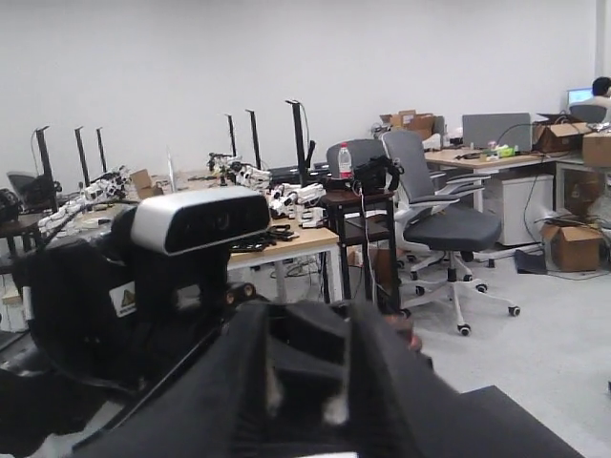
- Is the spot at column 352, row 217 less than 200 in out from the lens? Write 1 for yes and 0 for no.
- 1
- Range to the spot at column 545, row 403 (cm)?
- about 187.7 cm
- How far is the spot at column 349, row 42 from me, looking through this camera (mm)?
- about 4682 mm
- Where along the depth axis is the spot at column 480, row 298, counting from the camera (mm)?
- about 2846 mm
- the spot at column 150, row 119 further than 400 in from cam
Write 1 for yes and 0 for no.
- 0
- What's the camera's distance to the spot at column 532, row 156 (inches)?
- about 134.5 in
